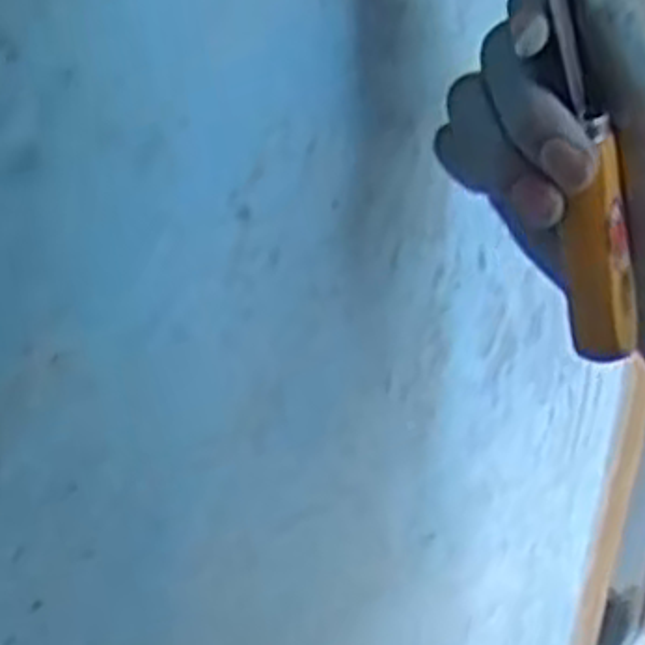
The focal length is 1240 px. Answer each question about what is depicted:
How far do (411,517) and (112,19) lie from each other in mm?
347

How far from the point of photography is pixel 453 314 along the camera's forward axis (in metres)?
0.55

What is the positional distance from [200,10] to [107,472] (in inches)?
5.09

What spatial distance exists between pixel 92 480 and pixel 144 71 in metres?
0.11

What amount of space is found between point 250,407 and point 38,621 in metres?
0.11

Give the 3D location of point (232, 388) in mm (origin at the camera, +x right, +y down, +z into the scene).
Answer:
(-29, 21, 395)

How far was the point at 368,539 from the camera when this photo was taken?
0.54m

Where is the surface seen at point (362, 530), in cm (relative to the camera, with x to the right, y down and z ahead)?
(1.7, 9.0, 53.4)

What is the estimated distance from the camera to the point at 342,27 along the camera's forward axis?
38.7 cm

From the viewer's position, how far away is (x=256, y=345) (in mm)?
396

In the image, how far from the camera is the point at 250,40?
345mm

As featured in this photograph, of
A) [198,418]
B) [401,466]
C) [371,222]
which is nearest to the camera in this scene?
[198,418]

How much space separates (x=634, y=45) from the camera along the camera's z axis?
386mm

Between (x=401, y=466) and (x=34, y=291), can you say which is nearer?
(x=34, y=291)

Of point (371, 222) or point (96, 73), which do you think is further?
point (371, 222)

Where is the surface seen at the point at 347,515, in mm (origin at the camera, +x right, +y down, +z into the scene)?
(10, 81, 516)

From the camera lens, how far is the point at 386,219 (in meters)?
0.46

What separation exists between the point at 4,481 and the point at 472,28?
25.7 cm

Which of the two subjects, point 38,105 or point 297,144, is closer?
point 38,105

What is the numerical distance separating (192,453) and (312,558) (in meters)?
0.13

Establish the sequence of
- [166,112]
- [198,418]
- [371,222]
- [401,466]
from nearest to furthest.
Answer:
[166,112] < [198,418] < [371,222] < [401,466]

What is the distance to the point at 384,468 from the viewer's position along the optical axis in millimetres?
538

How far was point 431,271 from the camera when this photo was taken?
51.2 centimetres
